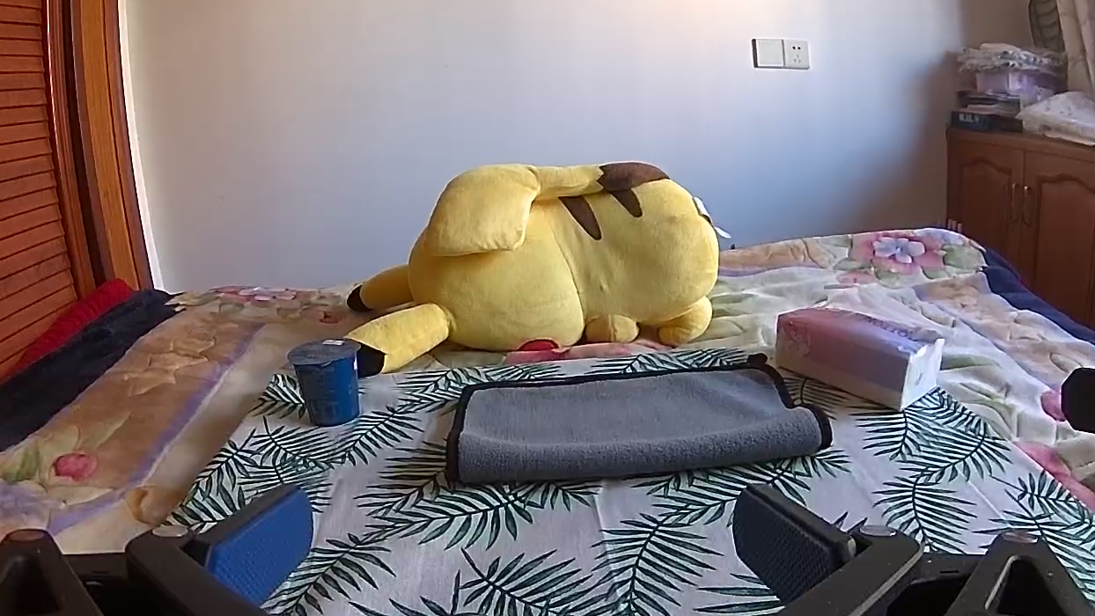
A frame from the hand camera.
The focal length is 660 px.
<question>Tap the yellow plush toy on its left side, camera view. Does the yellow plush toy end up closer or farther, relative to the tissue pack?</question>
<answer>Closer.</answer>
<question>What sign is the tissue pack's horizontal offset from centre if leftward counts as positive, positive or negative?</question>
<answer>Negative.</answer>
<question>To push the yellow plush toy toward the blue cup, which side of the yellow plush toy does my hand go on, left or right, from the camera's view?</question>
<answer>Right.</answer>
